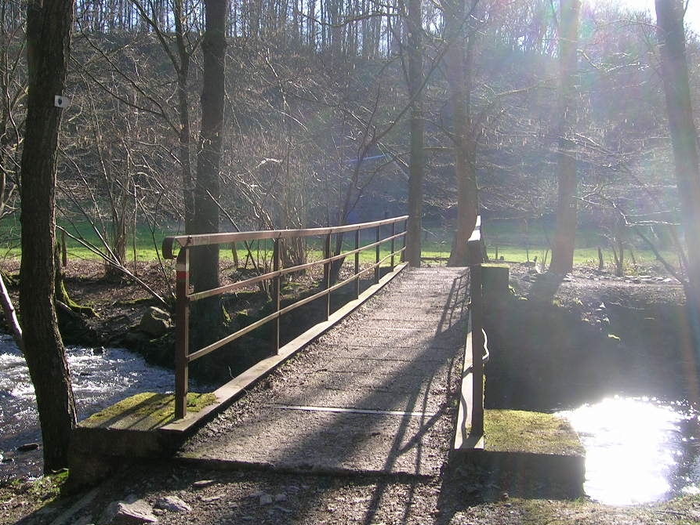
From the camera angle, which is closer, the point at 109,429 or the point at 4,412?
the point at 109,429

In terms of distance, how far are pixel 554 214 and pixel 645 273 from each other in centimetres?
773

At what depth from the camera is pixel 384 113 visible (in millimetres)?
19225

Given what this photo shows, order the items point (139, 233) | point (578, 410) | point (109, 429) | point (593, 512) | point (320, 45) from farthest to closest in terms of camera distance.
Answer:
point (139, 233)
point (320, 45)
point (578, 410)
point (109, 429)
point (593, 512)

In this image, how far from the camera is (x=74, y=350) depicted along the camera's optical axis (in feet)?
48.8

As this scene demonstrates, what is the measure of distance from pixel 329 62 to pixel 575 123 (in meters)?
6.20

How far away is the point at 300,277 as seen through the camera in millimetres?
17872

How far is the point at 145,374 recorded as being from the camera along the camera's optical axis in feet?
43.5

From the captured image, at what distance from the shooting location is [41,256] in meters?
6.43

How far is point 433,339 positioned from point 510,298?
5.74m

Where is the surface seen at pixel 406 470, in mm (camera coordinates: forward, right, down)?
(4001, 303, 1118)

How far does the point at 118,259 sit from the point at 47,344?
1364 cm

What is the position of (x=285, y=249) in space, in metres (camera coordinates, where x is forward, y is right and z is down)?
(17.71, -1.52, -0.31)

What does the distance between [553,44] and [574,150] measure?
22.9 ft

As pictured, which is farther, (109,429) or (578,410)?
(578,410)

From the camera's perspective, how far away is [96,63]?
15.2 metres

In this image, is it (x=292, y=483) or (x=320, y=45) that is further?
(x=320, y=45)

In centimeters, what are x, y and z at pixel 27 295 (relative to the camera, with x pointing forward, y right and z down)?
(646, -279, 28)

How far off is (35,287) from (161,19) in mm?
10641

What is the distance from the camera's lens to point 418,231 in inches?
747

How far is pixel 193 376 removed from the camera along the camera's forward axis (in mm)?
13386

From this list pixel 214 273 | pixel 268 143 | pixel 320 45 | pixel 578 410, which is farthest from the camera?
pixel 320 45

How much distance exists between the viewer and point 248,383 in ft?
17.7
